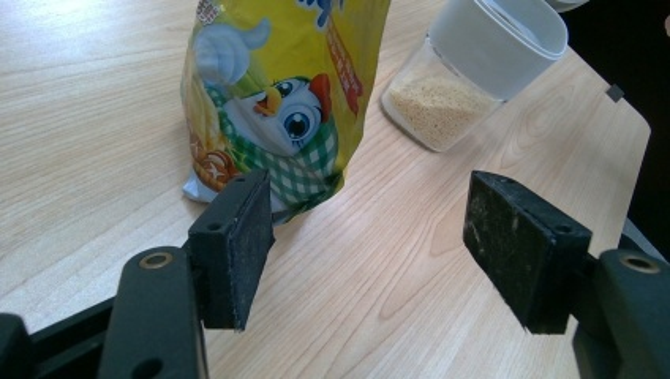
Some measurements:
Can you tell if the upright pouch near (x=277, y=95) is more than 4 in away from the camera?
Yes.

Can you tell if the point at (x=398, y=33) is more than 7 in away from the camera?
Yes.

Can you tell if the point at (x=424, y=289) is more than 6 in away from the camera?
Yes.

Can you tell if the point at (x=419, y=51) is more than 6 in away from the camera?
Yes.

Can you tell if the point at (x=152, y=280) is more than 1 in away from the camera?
Yes.

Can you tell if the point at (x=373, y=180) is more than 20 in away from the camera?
No.

